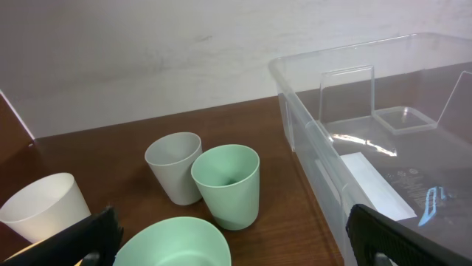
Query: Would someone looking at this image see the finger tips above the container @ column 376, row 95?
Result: nope
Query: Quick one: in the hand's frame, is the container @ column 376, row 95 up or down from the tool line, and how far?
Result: 5.8 centimeters down
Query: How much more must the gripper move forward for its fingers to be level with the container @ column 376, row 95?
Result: 35.5 centimeters
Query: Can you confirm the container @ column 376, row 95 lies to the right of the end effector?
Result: yep
